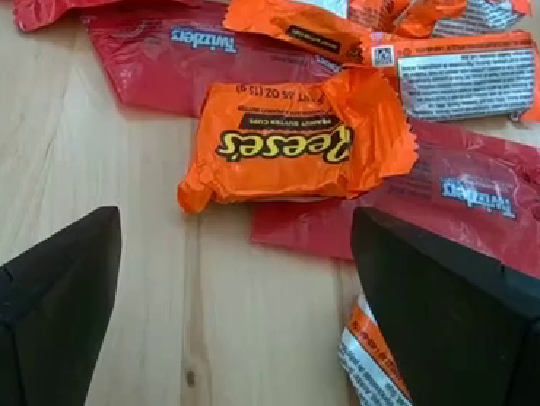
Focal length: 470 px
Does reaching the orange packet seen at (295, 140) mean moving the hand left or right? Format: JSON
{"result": "right"}
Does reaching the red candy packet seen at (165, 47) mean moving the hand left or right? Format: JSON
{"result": "left"}
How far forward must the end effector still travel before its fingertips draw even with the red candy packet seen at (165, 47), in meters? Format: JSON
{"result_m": 0.085}
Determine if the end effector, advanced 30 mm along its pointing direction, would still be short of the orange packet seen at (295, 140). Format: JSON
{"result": true}
